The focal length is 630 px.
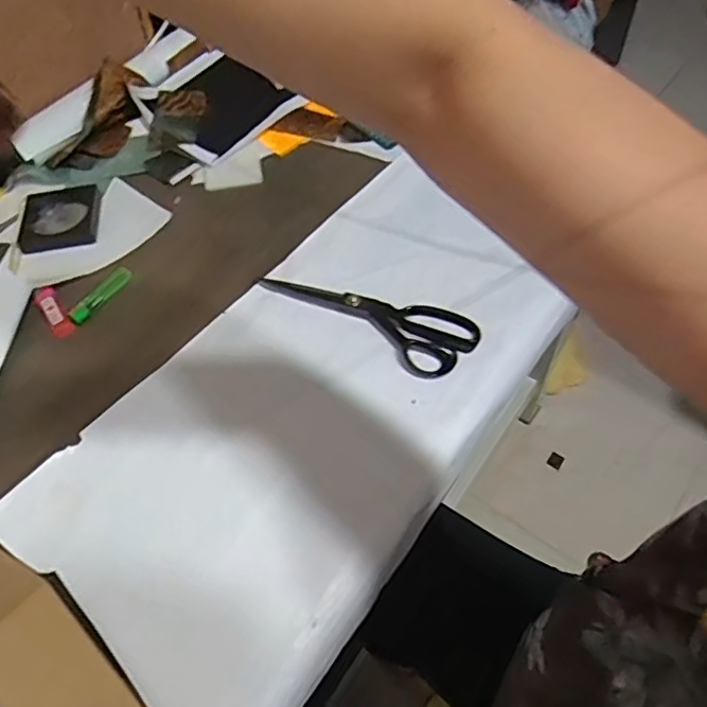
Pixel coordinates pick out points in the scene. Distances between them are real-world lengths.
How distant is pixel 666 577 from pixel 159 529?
1.393 ft

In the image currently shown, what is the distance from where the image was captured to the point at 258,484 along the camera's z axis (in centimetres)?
55.3

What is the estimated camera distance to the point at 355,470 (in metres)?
0.577

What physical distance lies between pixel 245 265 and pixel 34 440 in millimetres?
283

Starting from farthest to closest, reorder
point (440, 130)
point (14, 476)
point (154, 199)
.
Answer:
point (154, 199) > point (14, 476) > point (440, 130)

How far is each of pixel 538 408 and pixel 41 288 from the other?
104.6cm

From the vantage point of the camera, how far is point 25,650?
0.483 meters

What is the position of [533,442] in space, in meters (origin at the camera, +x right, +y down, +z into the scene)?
(0.387, 0.193, 1.355)

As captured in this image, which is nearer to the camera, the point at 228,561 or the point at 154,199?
the point at 228,561

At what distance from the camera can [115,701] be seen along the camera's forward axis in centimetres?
45.1

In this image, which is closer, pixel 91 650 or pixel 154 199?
pixel 91 650

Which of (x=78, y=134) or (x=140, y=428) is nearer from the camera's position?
(x=140, y=428)

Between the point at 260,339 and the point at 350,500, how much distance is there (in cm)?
19.8

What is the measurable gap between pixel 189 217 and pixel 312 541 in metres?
0.431

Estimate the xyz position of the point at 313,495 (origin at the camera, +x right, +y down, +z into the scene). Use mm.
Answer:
(-36, 127, 553)

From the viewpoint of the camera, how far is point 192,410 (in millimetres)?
605

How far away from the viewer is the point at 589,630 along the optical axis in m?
0.261

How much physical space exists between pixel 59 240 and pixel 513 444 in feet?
3.199

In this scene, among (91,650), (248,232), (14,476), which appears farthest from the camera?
(248,232)

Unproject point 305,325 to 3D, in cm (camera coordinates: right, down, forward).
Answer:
(-5.1, -2.9, 66.0)

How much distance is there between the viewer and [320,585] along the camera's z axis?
0.509m

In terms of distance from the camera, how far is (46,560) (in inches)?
20.31

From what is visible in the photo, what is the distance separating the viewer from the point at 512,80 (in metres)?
0.258
